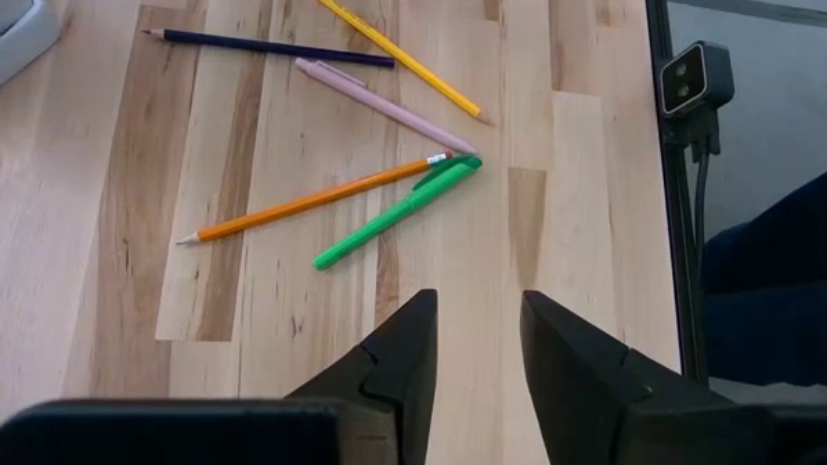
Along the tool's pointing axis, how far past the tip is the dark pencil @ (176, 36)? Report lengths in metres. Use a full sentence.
The fingertips would come level with the dark pencil @ (176, 36) after a forward move of 0.24 metres.
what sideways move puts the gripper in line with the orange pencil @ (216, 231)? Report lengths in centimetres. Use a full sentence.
The lateral move that lines the hand up with the orange pencil @ (216, 231) is 16 centimetres left.
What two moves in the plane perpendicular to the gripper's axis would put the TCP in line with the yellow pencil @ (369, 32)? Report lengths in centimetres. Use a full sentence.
To center the yellow pencil @ (369, 32) on the tool axis, the gripper moves 7 centimetres left and 8 centimetres up.
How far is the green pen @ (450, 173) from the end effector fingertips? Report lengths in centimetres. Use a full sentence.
Measured from the fingertips, the green pen @ (450, 173) is 22 centimetres away.
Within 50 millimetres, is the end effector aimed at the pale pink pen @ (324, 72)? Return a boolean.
False
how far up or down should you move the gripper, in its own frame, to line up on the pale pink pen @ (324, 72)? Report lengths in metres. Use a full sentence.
The up/down offset of the pale pink pen @ (324, 72) from the tool axis, in the gripper frame, is 0.06 metres up.
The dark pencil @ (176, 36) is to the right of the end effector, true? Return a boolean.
False
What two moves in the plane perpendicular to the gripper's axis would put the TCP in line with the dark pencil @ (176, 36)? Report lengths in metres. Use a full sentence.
The sideways and vertical offset from the gripper's axis to the dark pencil @ (176, 36) is 0.20 metres left and 0.08 metres up.
